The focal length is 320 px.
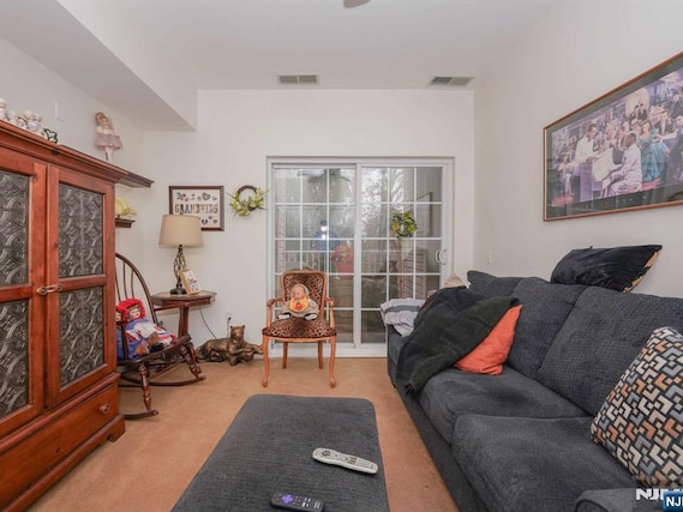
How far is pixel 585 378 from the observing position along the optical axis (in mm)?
1346

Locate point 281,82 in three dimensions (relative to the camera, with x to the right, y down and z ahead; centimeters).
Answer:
(-60, -171, 312)

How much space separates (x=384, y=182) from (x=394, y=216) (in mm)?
378

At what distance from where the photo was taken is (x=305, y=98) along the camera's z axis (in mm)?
3279

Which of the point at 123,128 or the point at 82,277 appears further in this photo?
the point at 123,128

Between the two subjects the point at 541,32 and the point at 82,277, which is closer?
the point at 82,277

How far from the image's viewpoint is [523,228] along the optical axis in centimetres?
259

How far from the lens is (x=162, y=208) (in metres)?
3.23

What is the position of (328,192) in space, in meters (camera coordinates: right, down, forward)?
(-0.15, -0.68, 3.46)

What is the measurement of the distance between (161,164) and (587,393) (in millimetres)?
3729

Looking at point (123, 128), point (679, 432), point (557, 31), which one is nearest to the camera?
point (679, 432)

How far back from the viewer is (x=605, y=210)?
6.04 ft

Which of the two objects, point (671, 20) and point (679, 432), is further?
point (671, 20)

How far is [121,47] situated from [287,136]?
1522mm

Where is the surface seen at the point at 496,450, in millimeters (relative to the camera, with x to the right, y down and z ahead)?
(497, 630, 1071)

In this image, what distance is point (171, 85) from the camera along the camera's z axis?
2692 millimetres

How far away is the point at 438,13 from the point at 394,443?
2805 mm

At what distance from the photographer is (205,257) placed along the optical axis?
3287 millimetres

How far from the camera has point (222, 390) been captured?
2508 mm

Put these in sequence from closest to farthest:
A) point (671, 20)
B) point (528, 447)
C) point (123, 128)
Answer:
point (528, 447) → point (671, 20) → point (123, 128)

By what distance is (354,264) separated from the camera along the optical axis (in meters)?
3.47

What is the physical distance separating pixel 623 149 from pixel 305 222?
2.53 m

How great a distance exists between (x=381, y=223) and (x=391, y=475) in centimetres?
237
